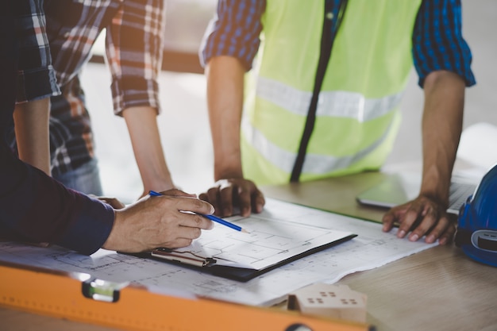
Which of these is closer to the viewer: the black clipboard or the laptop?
the black clipboard
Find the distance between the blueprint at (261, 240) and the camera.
1.31 m
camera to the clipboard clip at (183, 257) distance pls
1.20 m
